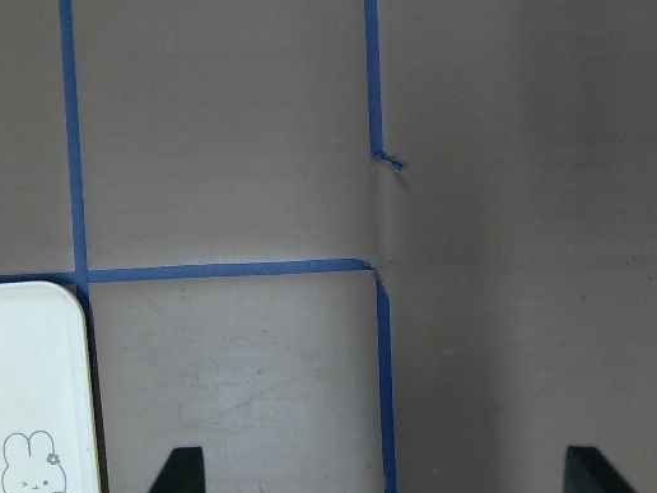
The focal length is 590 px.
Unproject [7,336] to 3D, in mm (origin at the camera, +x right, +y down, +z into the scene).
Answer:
(-258, 73, 480)

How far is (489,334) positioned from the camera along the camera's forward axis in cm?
46.8

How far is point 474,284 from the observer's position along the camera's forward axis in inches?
18.38

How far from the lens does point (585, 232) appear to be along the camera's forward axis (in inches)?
18.20

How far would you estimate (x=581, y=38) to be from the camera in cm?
45.7

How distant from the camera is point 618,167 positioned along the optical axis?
0.46 metres

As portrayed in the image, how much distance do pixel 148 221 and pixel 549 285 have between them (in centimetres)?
32.3

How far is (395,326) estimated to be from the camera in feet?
1.54

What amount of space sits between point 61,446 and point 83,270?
0.471ft

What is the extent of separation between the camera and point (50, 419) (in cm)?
48.2

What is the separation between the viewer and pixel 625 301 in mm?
463

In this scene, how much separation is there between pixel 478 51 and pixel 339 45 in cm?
10.9

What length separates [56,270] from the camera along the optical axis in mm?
479

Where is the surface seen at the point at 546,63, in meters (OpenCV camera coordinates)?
(0.171, -0.144, 0.458)

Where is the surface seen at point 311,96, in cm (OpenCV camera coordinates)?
(-1.3, -11.8, 46.6)

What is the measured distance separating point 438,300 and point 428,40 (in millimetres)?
205

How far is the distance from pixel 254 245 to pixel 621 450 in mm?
338

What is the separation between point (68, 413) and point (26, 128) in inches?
9.08
